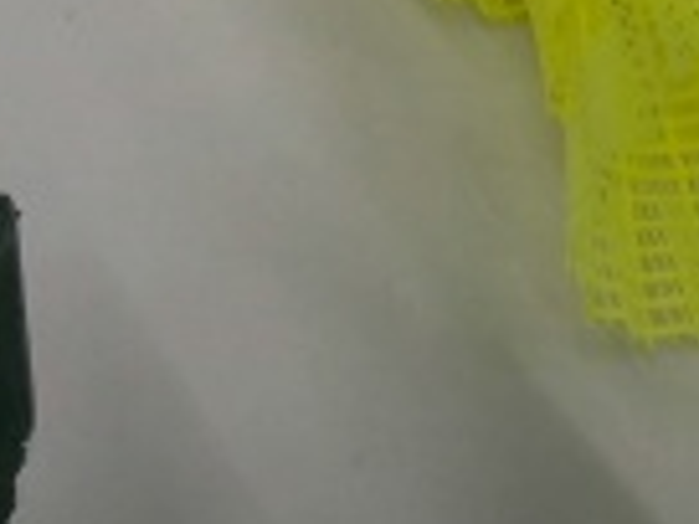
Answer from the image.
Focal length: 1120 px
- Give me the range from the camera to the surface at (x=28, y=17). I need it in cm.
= 14.6
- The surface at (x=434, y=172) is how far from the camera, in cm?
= 14.2
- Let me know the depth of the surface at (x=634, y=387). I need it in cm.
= 13.0
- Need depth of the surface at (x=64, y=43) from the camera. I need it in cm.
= 14.5
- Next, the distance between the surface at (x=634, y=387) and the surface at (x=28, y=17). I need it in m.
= 0.090
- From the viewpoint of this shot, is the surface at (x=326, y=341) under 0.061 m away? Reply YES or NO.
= NO
